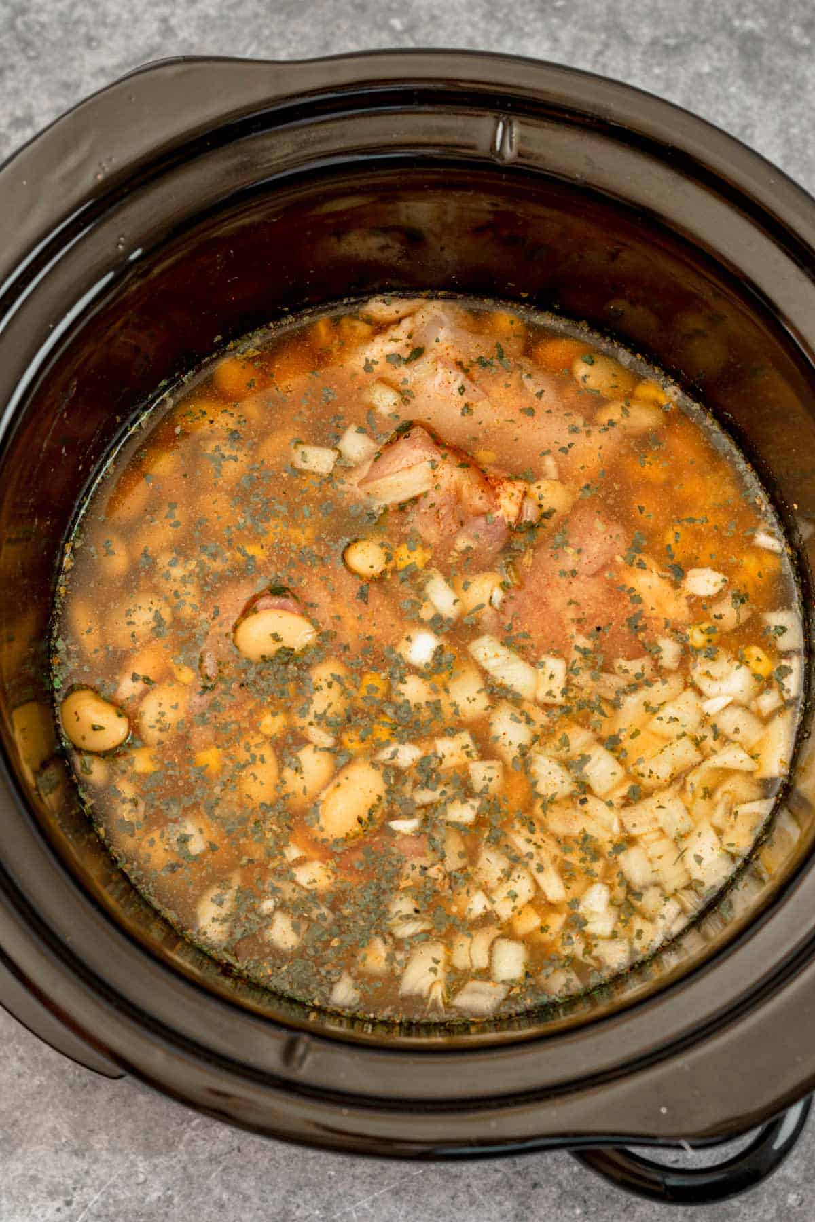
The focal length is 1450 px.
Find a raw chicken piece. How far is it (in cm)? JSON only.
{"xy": [485, 397], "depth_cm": 44.8}
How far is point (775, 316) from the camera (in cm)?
39.0
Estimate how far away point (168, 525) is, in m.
0.443
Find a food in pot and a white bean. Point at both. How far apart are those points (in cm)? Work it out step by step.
Food in pot: pixel (425, 658), depth: about 43.2 cm
White bean: pixel (351, 800), depth: about 42.1 cm
Difference in the image plane: about 4.7 cm
Depth difference = 43.2 - 42.1 = 1.1 cm
Total distance = sqrt(difference in the image plane^2 + depth difference^2) = sqrt(4.7^2 + 1.1^2) = 4.8 cm
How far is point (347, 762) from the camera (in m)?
0.427
